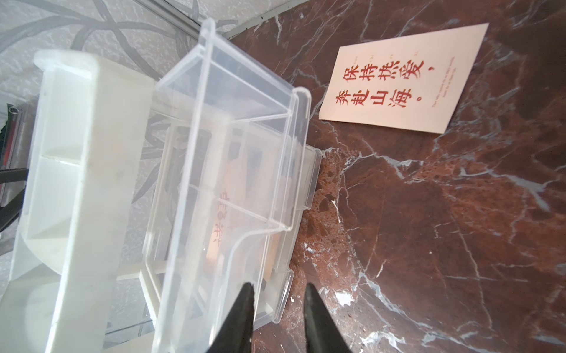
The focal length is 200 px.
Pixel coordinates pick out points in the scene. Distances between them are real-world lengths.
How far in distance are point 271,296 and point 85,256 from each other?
0.733 ft

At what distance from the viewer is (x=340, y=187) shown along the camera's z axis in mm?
244

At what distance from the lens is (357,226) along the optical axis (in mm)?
224

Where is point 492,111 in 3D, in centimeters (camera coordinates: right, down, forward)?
(17.5, -5.0, 16.0)

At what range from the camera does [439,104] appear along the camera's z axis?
0.601 feet

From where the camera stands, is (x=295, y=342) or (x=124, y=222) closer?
(x=124, y=222)

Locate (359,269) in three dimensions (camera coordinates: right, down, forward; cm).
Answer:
(9.0, 9.4, 21.7)

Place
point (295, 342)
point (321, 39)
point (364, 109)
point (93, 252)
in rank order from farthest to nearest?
point (321, 39)
point (295, 342)
point (364, 109)
point (93, 252)

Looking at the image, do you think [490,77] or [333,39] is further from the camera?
[333,39]

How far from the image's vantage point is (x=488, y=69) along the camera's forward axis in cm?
16.5

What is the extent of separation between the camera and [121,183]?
131 mm

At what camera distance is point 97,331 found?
0.461ft

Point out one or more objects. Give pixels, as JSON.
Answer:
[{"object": "top clear drawer", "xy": [232, 128]}]

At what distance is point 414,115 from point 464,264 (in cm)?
13.0

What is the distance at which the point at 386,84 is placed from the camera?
221mm

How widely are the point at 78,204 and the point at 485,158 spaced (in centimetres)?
29.2

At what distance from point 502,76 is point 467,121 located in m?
0.037

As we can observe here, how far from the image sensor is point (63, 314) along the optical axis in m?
0.126
